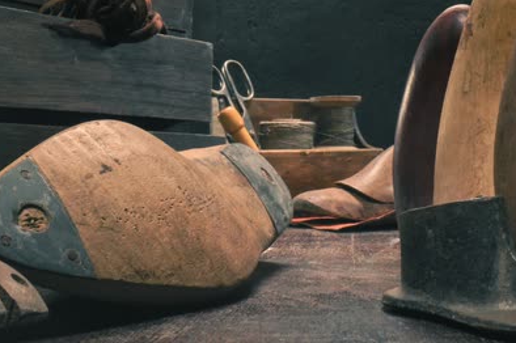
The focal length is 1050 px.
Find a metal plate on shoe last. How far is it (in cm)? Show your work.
Position in the image: (263, 183)
Opposite edges: (235, 143), (290, 220)
Apparent span = sqrt((290 - 235)^2 + (220 - 143)^2) = 95 px
True span: about 6.6 cm
Depth = focal length * true span / apparent span = 1050 * 6.6 / 95 = 72.9 cm
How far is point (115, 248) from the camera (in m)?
0.550
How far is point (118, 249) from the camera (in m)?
0.550
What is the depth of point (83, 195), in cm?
55.7
